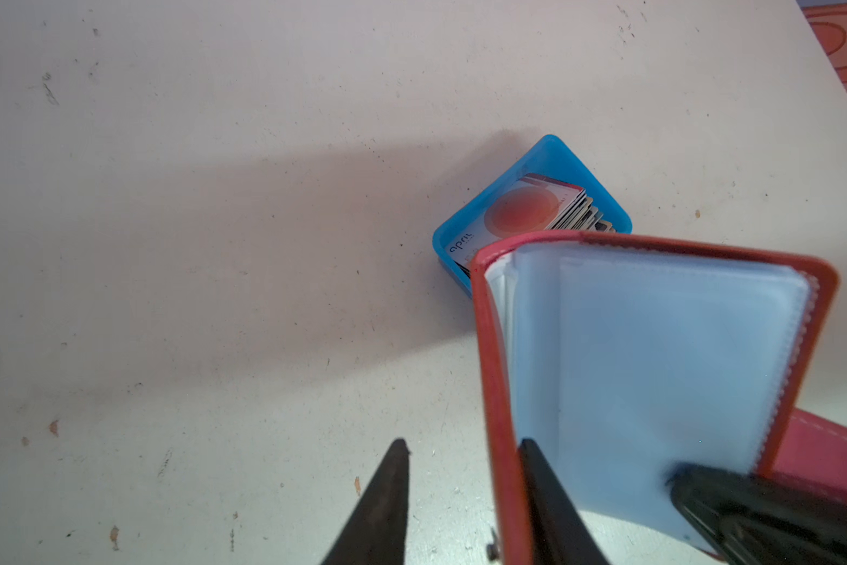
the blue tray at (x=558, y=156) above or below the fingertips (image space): above
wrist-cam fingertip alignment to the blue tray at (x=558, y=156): 7.7 cm right, 2.5 cm up
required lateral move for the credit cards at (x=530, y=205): right
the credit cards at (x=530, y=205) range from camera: 26.3 cm
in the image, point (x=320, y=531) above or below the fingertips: below
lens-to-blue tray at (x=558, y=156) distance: 28.2 cm
